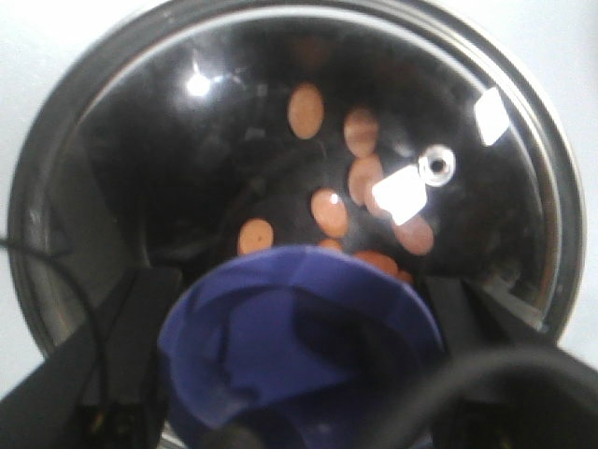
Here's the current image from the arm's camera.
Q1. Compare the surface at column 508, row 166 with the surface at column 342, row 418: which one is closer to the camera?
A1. surface at column 342, row 418

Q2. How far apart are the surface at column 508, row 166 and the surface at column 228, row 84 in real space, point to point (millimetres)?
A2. 87

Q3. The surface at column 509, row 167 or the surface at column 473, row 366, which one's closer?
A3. surface at column 473, row 366

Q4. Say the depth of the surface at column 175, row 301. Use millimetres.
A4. 72

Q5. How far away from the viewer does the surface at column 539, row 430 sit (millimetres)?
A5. 64

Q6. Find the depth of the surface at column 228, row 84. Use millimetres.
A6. 137

